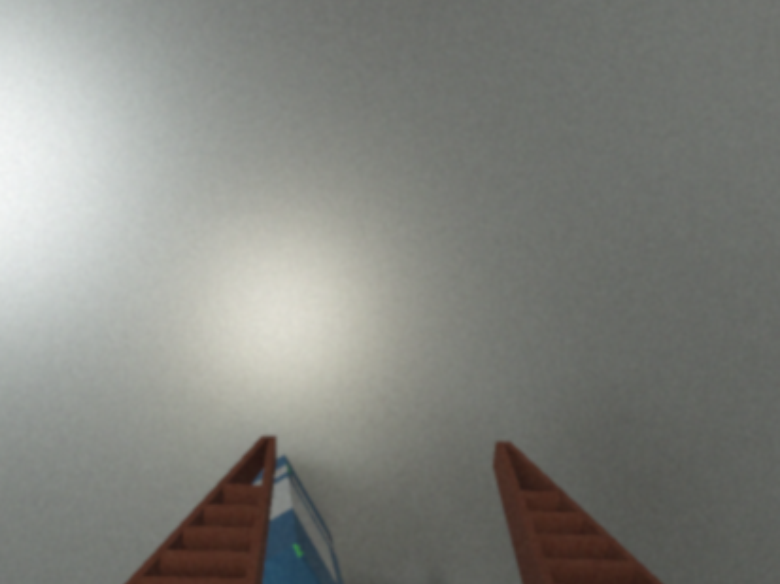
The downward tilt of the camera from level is 78 degrees.
